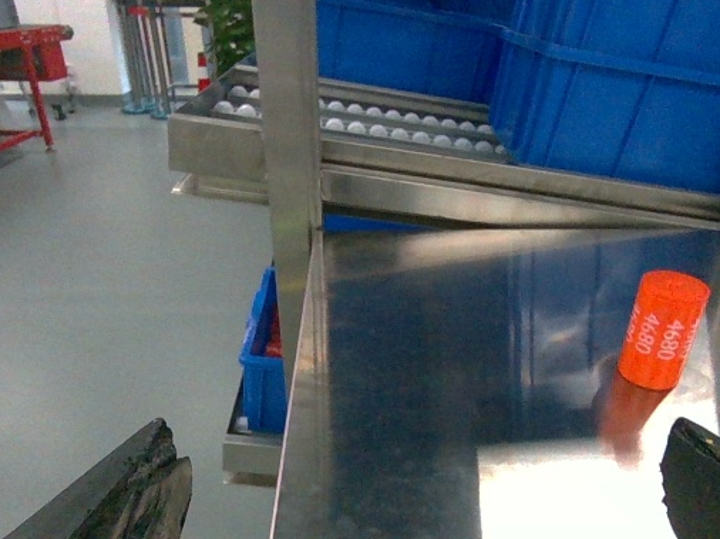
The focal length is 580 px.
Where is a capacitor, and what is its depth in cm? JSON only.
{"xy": [660, 330], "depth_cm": 42.7}
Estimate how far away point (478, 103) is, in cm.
120.5
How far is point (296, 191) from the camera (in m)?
0.706
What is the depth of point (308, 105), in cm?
65.4
